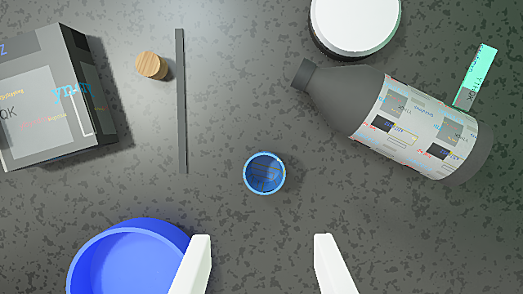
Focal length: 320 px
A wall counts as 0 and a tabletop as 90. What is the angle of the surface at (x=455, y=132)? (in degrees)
About 76°.
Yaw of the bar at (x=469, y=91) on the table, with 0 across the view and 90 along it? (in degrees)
About 67°.
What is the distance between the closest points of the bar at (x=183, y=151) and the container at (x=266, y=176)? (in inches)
About 2.7 in.
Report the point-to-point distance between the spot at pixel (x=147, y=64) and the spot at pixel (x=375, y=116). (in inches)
About 8.8 in.
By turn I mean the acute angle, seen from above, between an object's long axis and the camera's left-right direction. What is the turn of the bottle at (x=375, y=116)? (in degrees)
About 27°.
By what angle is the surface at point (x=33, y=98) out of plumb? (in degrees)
About 90°.
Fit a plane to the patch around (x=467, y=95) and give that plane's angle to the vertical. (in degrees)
About 90°.
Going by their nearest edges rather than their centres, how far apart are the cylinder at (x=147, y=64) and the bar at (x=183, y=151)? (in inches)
About 0.4 in.
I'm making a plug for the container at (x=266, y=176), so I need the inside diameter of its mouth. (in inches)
About 1.4 in.
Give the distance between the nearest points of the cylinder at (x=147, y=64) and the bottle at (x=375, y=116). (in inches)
About 5.2 in.
